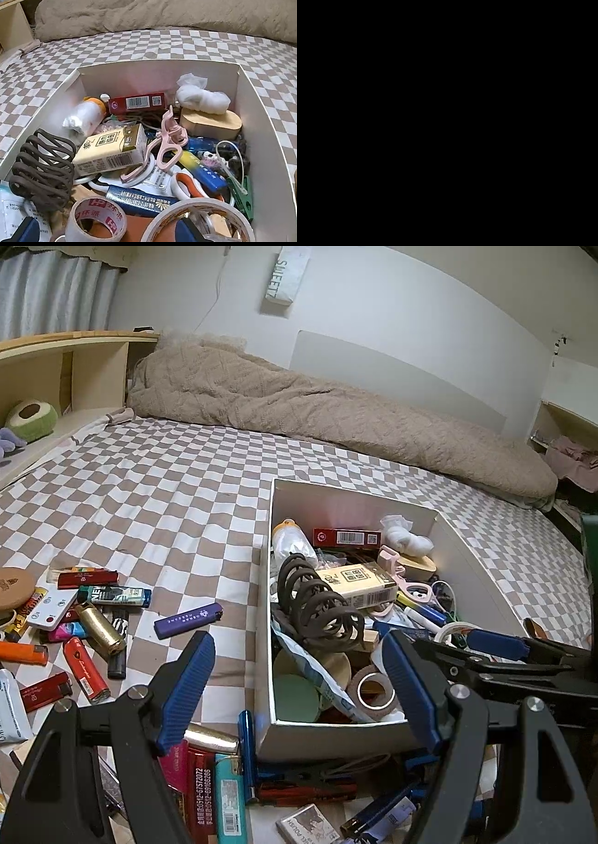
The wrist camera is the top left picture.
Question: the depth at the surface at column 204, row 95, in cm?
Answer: It's about 25.9 centimetres away.

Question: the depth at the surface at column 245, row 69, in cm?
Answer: It's about 49.9 centimetres away.

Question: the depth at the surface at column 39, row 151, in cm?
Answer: It's about 16.7 centimetres away.

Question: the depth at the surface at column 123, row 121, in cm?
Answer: It's about 28.6 centimetres away.

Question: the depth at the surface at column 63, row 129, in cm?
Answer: It's about 23.8 centimetres away.

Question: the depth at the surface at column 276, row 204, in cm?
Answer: It's about 13.1 centimetres away.

